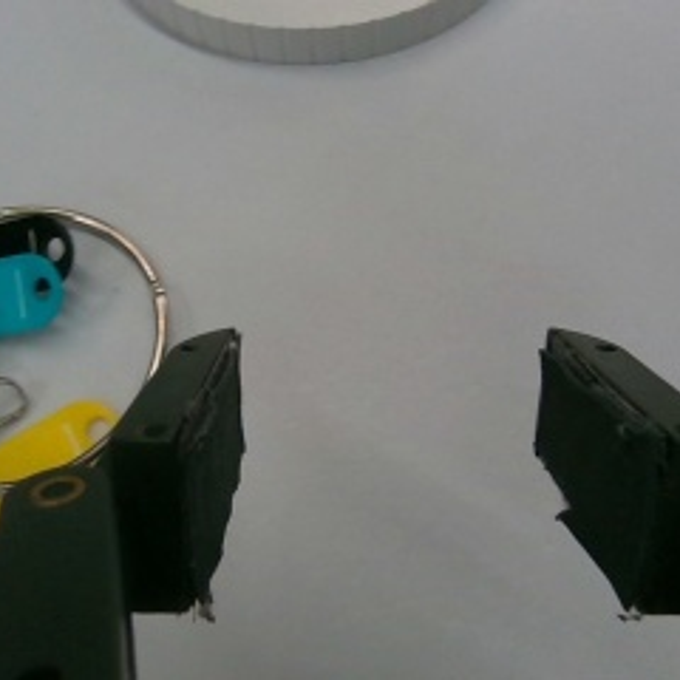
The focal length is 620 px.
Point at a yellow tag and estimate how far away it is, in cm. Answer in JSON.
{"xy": [58, 437], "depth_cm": 16.8}
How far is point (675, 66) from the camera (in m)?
0.209
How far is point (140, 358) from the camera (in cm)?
18.0
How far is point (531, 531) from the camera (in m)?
0.161
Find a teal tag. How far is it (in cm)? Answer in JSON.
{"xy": [12, 290], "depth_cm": 17.3}
